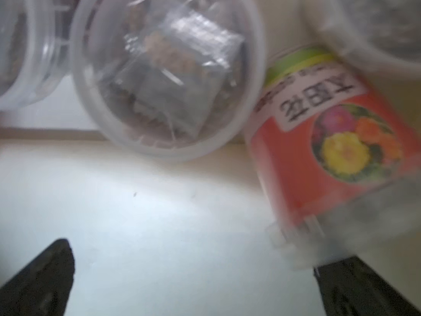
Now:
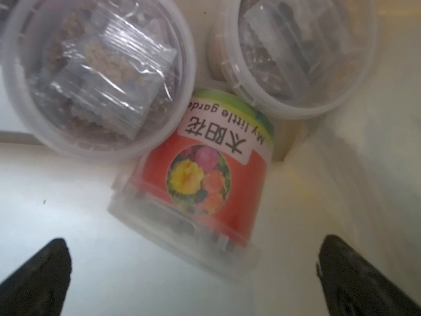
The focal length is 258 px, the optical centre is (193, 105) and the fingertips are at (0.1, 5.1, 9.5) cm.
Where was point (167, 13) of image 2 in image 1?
out of view
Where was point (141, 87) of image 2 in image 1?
[203, 80]
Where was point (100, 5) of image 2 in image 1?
out of view
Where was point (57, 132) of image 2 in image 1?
[122, 129]
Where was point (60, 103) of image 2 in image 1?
[124, 99]
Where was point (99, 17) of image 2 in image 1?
[158, 7]
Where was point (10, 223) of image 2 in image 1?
[110, 212]
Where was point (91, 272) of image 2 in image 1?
[183, 266]
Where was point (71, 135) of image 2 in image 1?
[135, 132]
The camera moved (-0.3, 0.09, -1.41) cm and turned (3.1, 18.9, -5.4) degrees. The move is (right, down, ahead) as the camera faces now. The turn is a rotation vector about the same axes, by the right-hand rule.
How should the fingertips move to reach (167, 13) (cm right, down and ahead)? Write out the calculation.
Same point in image 1: out of view, so can't triangulate
Depth ≈ 9.6 cm
Right of the camera ≈ -1.0 cm
Down from the camera ≈ -3.2 cm
From the fingertips = (right, down, depth) − fingertips = (-1.0, -3.2, 9.6) − (0.1, 5.1, 9.5) = (-1.1, -8.3, 0.1) cm
Between the fingers? no
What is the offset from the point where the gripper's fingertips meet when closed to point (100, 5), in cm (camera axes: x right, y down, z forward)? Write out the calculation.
Same point in image 1: out of view, so can't triangulate
Depth ≈ 9.2 cm
Right of the camera ≈ -3.3 cm
Down from the camera ≈ -3.3 cm
From the fingertips = (right, down, depth) − fingertips = (-3.3, -3.3, 9.2) − (0.1, 5.1, 9.5) = (-3.4, -8.4, -0.3) cm
Between the fingers? no
